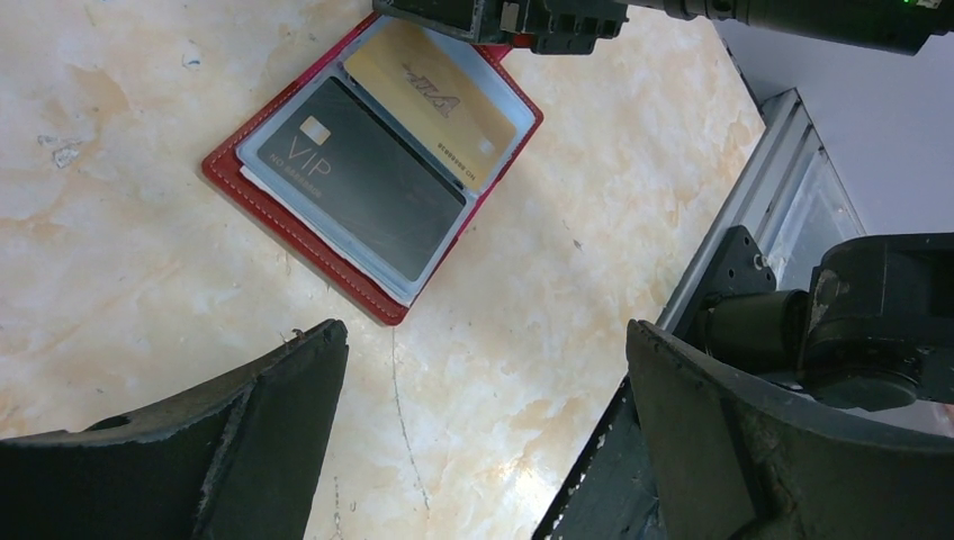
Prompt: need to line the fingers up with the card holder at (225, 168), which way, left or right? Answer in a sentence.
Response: With respect to the fingers, the card holder at (225, 168) is located on the left.

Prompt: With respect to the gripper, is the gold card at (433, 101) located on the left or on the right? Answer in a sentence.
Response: To reach the gold card at (433, 101), the hand has to go left.

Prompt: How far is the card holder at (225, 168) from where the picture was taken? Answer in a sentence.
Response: Along the camera's viewing axis, the card holder at (225, 168) is 0.190 metres out.

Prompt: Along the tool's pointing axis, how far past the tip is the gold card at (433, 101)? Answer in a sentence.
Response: Moving straight along its axis, the tool tip reaches the level of the gold card at (433, 101) after 0.139 metres.

